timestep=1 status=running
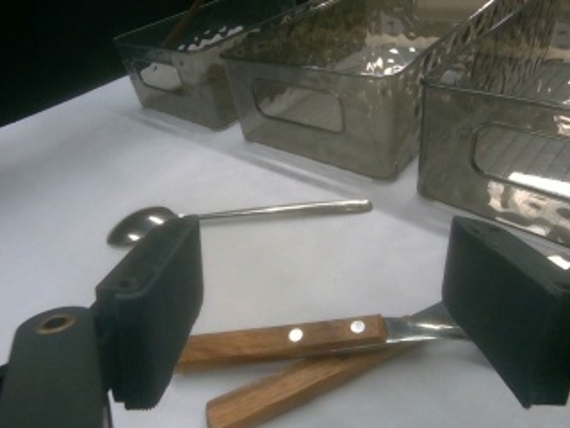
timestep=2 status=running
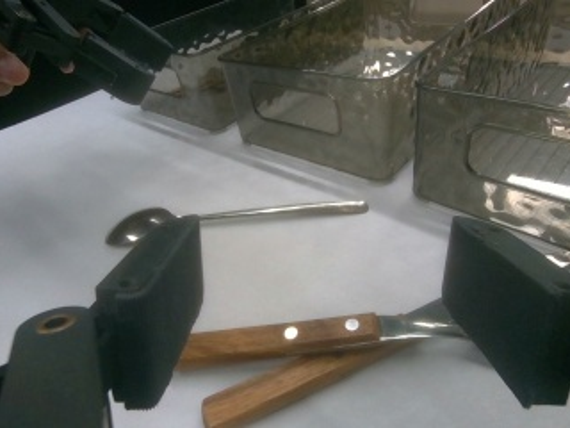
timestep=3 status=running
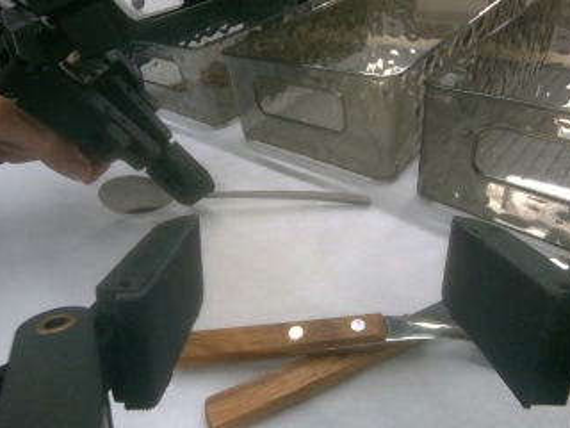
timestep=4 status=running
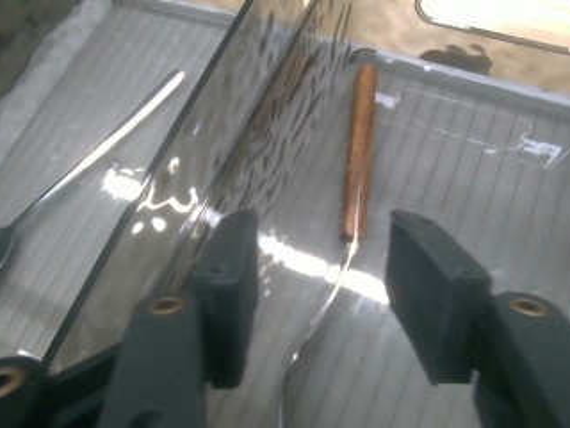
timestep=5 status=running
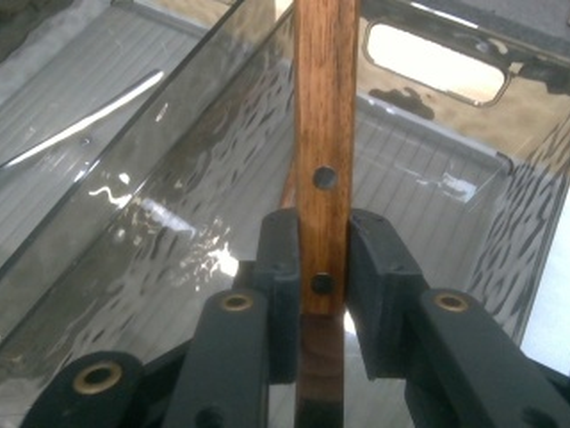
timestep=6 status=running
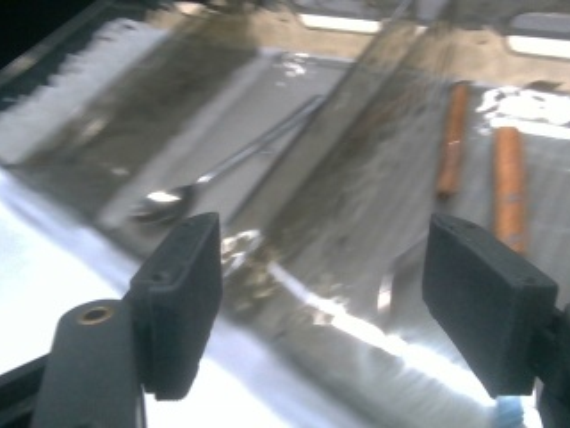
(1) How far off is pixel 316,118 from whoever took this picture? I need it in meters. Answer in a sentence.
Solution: The depth is 0.222 metres.
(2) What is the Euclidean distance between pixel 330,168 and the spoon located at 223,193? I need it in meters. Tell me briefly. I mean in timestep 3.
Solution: Best guess: 0.082 metres.
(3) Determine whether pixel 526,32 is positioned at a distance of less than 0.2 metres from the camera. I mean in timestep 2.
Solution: No
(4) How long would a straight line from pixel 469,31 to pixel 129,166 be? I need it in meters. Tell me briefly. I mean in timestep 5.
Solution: roughly 0.185 metres
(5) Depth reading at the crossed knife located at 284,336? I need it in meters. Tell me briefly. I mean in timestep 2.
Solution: Approximately 0.169 metres.
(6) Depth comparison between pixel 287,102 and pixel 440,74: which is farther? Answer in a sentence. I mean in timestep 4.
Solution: The farther one is pixel 440,74.
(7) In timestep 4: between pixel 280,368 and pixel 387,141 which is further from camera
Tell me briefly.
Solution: Looks like pixel 387,141.
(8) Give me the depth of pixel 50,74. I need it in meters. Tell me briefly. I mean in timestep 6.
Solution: About 0.397 metres from the camera.
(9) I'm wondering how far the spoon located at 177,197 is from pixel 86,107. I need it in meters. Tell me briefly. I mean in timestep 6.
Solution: Roughly 0.217 metres in a straight line.
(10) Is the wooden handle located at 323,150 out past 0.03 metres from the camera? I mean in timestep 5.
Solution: Yes
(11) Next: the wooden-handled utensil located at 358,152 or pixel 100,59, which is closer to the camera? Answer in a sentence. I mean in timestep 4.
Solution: That's the wooden-handled utensil located at 358,152.
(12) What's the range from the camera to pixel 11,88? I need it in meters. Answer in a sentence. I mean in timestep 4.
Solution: It's roughly 0.244 metres from the lens.
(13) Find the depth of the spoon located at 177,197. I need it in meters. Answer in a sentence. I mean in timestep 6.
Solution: The spoon located at 177,197 sits about 0.312 metres away.
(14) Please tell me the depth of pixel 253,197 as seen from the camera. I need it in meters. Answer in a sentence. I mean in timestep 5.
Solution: The camera is 0.241 metres from pixel 253,197.
